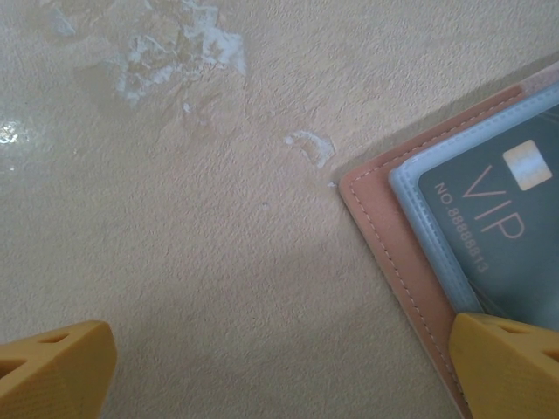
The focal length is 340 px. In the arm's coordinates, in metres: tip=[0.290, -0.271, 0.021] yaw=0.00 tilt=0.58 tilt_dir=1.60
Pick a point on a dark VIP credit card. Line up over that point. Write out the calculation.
Dark VIP credit card: at (492, 196)
Going straight down, the gripper lands at: (279, 327)
Gap right in the image ~ 0.056 m
Gap up in the image ~ 0.036 m
Image right, in the arm's axes = (cos(yaw), sin(yaw)) = (cos(0.00), sin(0.00)) = (1.000, 0.000)
Image up, in the arm's axes = (-sin(yaw), cos(yaw)) = (0.000, 1.000)
Move = gap right * image right + gap up * image up = 0.056 * (1.000, 0.000) + 0.036 * (0.000, 1.000) = (0.056, 0.036) m
New position = tip + move = (0.290, -0.271) + (0.056, 0.036) = (0.346, -0.235) m
Length of the move = sqrt(0.056**2 + 0.036**2) = 0.067 m
Lined up to begin with (within 0.02 m)? 0.067 >= 0.02, so no
